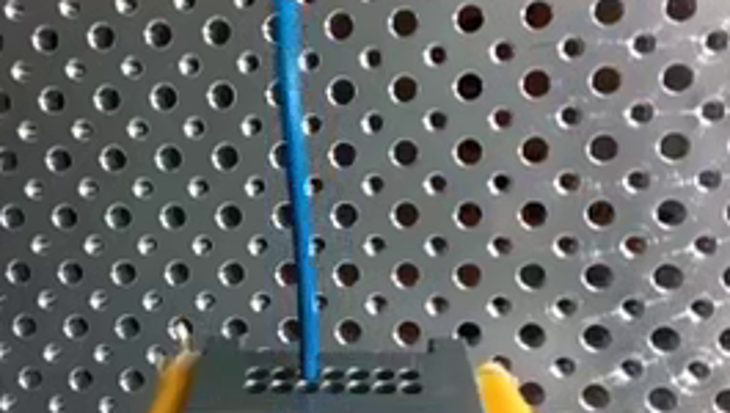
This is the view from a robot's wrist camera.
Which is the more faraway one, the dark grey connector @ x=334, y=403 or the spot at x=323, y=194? the spot at x=323, y=194
